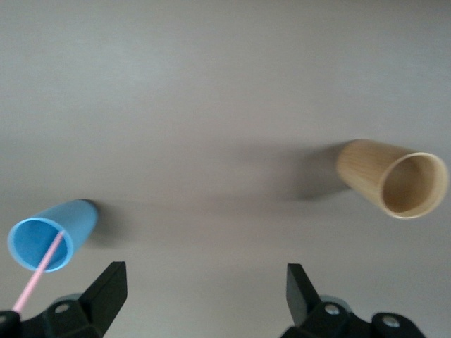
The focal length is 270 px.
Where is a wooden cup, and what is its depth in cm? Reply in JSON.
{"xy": [404, 181], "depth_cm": 37.6}
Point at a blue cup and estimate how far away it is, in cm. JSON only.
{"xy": [74, 217], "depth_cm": 38.6}
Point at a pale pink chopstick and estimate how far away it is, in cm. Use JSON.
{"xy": [19, 305], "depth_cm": 30.4}
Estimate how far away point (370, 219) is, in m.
0.463
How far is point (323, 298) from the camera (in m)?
0.499
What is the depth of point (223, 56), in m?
0.398
